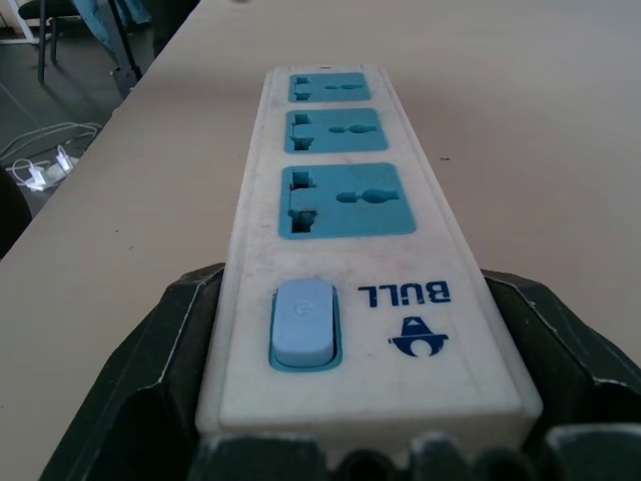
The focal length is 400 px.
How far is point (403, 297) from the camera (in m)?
0.076
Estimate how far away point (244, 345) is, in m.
0.070
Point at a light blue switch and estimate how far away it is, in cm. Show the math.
Pixel: (303, 310)
Opposite edges: (302, 279), (302, 367)
Apparent size = 367 − 279 = 88 px
True size ≈ 1.7 cm
Distance from the camera = focal length × true size ÷ apparent size = 400 × 1.7 ÷ 88 = 7.7 cm
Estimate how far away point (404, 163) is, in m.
0.115
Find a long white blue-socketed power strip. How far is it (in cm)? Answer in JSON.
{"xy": [362, 336], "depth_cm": 7.1}
